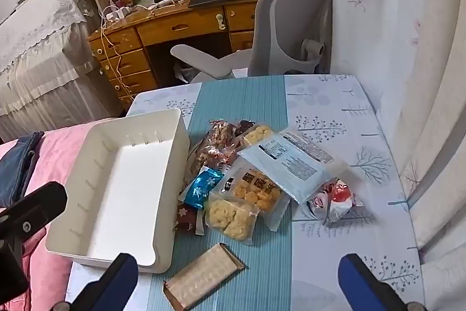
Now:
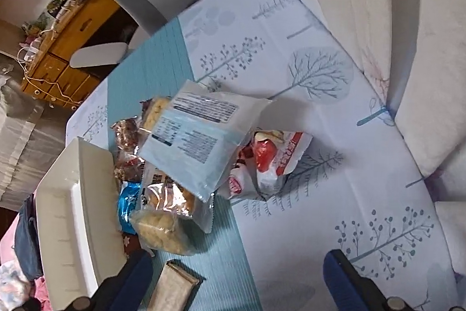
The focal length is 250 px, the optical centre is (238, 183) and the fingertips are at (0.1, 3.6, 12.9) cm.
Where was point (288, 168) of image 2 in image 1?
[350, 208]
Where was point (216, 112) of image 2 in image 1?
[319, 155]
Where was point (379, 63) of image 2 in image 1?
[420, 171]
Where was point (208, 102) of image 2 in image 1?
[313, 146]
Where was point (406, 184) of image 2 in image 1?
[408, 247]
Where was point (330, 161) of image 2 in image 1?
[367, 218]
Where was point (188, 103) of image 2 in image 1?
[297, 139]
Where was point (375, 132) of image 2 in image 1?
[397, 212]
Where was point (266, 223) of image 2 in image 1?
[314, 242]
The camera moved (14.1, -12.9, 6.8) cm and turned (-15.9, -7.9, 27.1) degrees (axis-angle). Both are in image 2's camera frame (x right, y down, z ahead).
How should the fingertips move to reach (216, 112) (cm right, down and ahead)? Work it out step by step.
In image 1: (319, 155)
Lens distortion: small
With the camera's turn undone = (319, 155) rotated by (15.9, 7.9, -27.1) degrees = (325, 30)
Disparity in x = 325 − 216 = 109 px
Pixels from centre = 325 − 238 = 87 px
Depth = (focal length × move right − pixels from centre × move ahead) / disparity = (250 × 14.1 − 87 × 6.8) / 109 = (3525 − 591.6) / 109 = 2933.4 / 109 = 26.9 cm
Right of the camera ≈ -2.4 cm
Down from the camera ≈ -8.0 cm
Offset = (right, down, depth) − fingertips = (-2.4, -8.0, 26.9) − (0.1, 3.6, 12.9) = (-2.5, -11.6, 14.0) cm
Would the fingertips close on that exact spot? no
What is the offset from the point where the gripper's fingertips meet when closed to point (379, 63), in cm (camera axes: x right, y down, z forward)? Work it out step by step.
In image 1: (420, 171)
Lens distortion: too large to triangulate
Depth by eye ≈ 17.7 cm
Right of the camera ≈ 12.6 cm
Down from the camera ≈ -10.7 cm
Offset = (right, down, depth) − fingertips = (12.6, -10.7, 17.7) − (0.1, 3.6, 12.9) = (12.5, -14.3, 4.8) cm
Would the fingertips close on that exact spot? no
